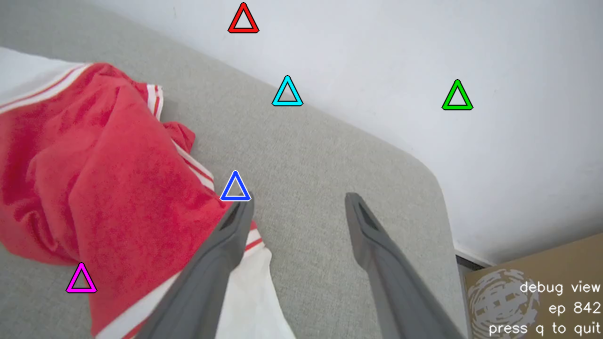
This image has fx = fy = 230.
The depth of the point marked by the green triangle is 0.437 m.
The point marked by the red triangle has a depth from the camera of 0.422 m.
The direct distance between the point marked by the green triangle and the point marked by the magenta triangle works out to 0.578 m.
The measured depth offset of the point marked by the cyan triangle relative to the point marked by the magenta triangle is 0.347 m.
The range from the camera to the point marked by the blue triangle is 0.248 m.
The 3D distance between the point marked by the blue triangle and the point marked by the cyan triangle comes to 0.329 m.
